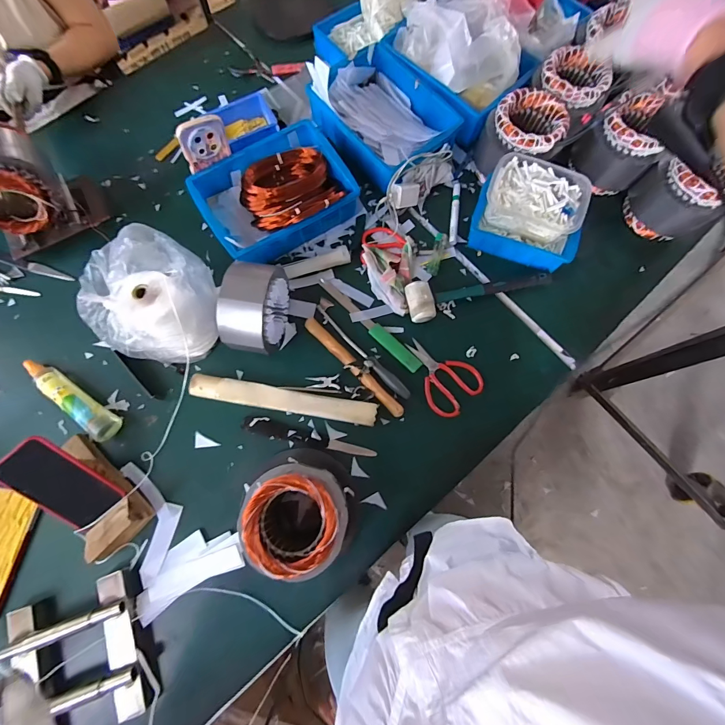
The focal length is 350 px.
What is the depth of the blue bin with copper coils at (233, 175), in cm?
71.0
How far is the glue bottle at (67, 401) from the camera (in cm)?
63.4
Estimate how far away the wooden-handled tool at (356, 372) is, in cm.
64.9
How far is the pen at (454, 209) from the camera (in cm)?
74.1
